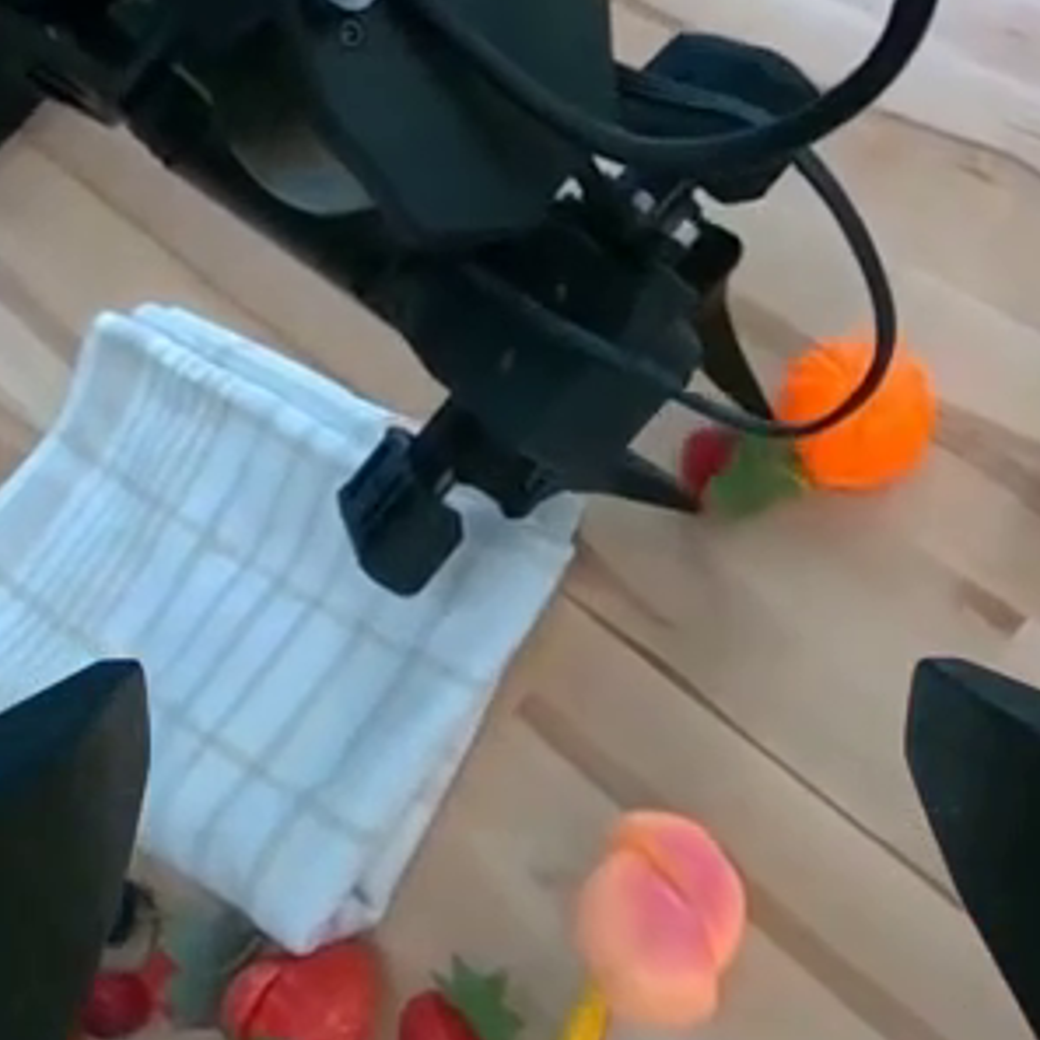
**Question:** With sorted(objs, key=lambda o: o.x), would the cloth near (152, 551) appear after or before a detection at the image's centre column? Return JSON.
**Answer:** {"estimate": "before"}

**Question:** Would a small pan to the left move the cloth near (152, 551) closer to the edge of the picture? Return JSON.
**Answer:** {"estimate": "no"}

